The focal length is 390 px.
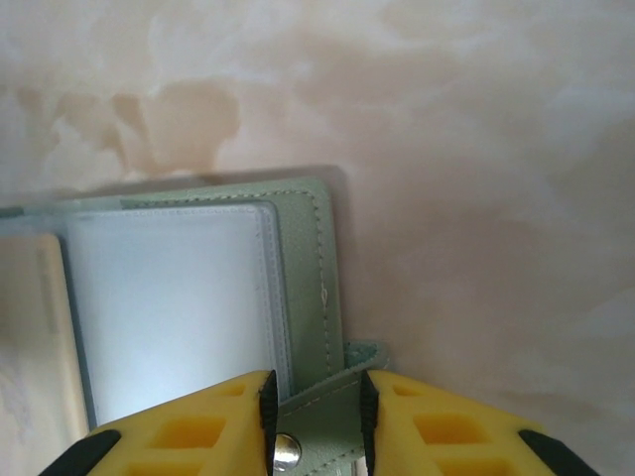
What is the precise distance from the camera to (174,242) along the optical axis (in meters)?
0.104

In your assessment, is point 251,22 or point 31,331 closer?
point 251,22

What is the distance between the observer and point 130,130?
10.8cm

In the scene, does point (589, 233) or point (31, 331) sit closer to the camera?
point (589, 233)

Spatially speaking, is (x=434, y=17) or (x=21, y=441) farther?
(x=21, y=441)

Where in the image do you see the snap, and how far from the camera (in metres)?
(288, 448), 0.097 metres

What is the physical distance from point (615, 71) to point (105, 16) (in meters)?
0.123

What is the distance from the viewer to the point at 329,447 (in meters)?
0.098

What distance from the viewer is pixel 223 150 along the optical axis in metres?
0.101

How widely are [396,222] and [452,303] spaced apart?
2.3cm

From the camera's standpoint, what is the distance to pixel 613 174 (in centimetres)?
7.7

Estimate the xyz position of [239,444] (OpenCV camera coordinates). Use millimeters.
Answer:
(-13, 33, 63)

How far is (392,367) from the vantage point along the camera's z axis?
9.6 cm

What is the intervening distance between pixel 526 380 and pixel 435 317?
24 millimetres

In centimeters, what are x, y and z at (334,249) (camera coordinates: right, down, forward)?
(0.4, 0.2, 9.4)

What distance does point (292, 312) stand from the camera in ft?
0.316

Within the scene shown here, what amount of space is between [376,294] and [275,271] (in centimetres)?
2.5

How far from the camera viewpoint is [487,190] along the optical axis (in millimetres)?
84
